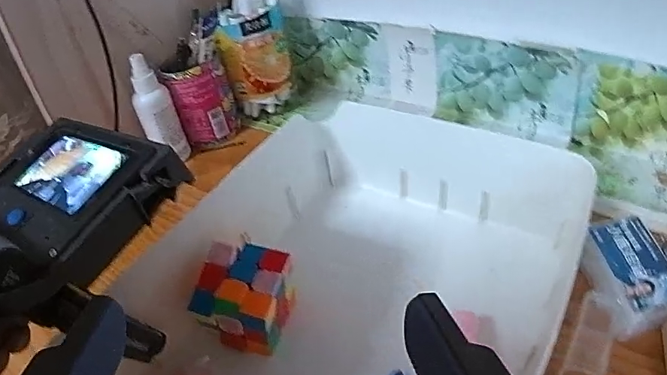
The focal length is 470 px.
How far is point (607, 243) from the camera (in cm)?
26.3
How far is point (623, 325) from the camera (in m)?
0.228
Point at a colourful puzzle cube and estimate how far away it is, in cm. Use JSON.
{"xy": [244, 297], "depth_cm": 28.2}
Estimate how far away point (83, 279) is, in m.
0.187
